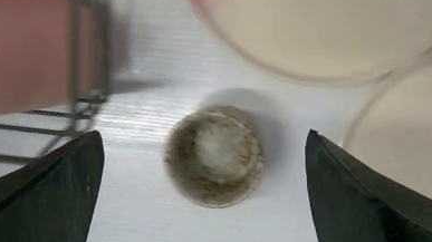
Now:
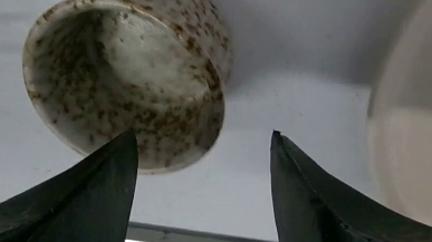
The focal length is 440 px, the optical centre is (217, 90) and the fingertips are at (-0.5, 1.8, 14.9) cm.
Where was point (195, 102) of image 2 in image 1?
[240, 177]
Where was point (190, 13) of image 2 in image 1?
[251, 123]
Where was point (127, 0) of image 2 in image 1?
[224, 113]
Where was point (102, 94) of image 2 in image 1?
[190, 170]
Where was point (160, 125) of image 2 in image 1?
[221, 188]
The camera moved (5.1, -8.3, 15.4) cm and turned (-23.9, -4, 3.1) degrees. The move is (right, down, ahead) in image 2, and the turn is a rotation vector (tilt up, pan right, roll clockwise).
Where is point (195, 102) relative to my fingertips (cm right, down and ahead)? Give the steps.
In image 1: (240, 177)
Lens distortion: small
Corrected for the turn = (240, 177) rotated by (23.9, 4, -3.1) degrees = (271, -12)
Parallax in y = -12 - 102 = -114 px
Pixels from centre = -12 - 90 = -102 px
Depth = (focal length * move down - pixels from centre * move ahead) / parallax = (440 * (-8.3) - (-102) * 15.4) / (-114) = (-3652 - (-1570.8)) / (-114) = -2081.2 / (-114) = 18.3 cm
Right of the camera = (x - centre x) * depth / focal length = (195 - 217) * 18.3 / 440 = -0.9 cm
Down from the camera = (y - centre y) * depth / focal length = (102 - 90) * 18.3 / 440 = 0.5 cm
Offset = (right, down, depth) - fingertips = (-0.9, 0.5, 18.3) - (-0.5, 1.8, 14.9) = (-0.4, -1.3, 3.4) cm
Between the fingers? no
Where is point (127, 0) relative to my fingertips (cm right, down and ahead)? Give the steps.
In image 1: (224, 113)
Lens distortion: small
Corrected for the turn = (224, 113) rotated by (23.9, 4, -3.1) degrees = (253, -80)
Parallax in x = 253 - 127 = 126 px
Pixels from centre = 253 - 217 = 36 px
Depth = (focal length * move right - pixels from centre * move ahead) / parallax = (440 * 5.1 - 36 * 15.4) / 126 = (2244 - 554.4) / 126 = 1689.6 / 126 = 13.4 cm
Right of the camera = (x - centre x) * depth / focal length = (127 - 217) * 13.4 / 440 = -2.7 cm
Down from the camera = (y - centre y) * depth / focal length = (0 - 90) * 13.4 / 440 = -2.7 cm
Offset = (right, down, depth) - fingertips = (-2.7, -2.7, 13.4) - (-0.5, 1.8, 14.9) = (-2.2, -4.5, -1.5) cm
Between the fingers? no
